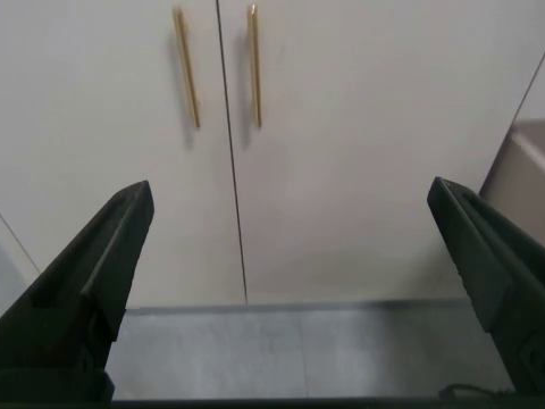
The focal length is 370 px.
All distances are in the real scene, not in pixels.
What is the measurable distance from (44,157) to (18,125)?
0.056m

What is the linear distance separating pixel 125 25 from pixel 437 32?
380 millimetres

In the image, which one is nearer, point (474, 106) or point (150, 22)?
point (150, 22)

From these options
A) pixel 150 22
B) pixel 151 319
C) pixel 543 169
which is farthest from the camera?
pixel 151 319

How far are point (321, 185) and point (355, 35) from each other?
23.7 centimetres

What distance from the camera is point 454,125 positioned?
1.815 feet

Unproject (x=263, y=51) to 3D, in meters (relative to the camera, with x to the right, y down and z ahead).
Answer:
(-0.012, -0.191, 0.463)

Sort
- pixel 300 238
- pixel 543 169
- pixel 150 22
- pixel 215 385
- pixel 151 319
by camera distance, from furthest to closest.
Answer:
pixel 151 319, pixel 215 385, pixel 300 238, pixel 543 169, pixel 150 22

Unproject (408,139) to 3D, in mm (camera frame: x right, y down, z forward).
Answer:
(203, -99, 564)

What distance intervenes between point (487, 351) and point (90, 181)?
933 mm

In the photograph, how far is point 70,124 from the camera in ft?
1.678

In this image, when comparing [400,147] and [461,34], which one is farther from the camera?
[400,147]

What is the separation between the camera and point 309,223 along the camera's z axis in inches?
26.44

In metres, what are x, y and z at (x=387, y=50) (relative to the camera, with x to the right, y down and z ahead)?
(0.145, -0.195, 0.472)

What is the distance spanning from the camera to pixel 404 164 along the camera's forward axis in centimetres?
59.5

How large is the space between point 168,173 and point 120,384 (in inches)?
20.71

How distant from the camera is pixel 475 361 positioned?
0.854m

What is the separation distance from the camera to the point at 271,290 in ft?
2.630

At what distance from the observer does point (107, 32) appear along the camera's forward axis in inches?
17.12

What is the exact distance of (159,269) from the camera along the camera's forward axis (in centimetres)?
73.2

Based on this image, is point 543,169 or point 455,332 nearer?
point 543,169

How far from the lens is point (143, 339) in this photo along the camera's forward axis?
878mm

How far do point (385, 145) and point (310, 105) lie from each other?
14.0 cm
